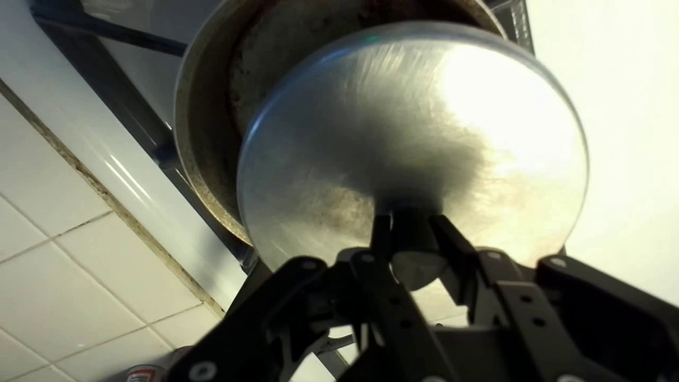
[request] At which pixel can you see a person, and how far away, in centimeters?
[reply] person not found
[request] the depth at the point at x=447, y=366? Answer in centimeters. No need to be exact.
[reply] 7 cm
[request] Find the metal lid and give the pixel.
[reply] x=329, y=154
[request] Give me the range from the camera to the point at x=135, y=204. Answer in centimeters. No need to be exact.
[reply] 29 cm
